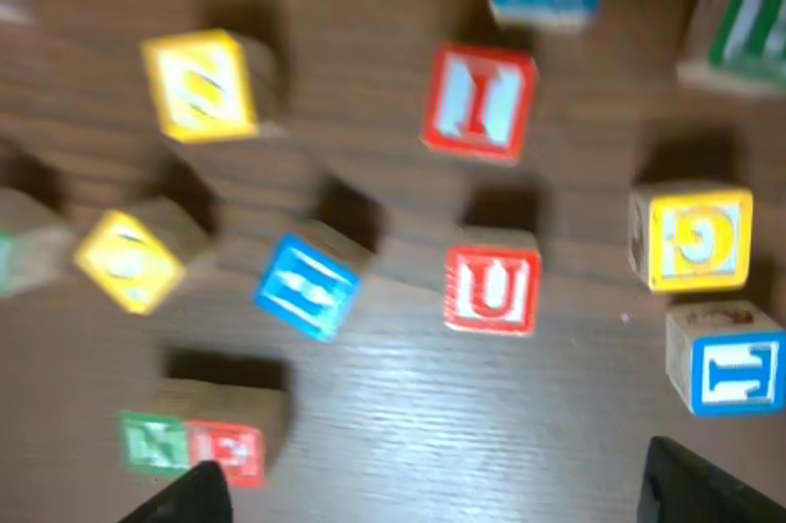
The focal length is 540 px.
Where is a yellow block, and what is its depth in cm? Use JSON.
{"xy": [701, 223], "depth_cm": 16.7}
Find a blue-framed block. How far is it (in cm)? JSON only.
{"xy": [308, 289], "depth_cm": 19.2}
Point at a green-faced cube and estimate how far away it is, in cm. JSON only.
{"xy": [756, 40], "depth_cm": 14.9}
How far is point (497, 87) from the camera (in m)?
0.163
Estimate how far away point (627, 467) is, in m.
0.232
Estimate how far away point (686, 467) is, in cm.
8.0
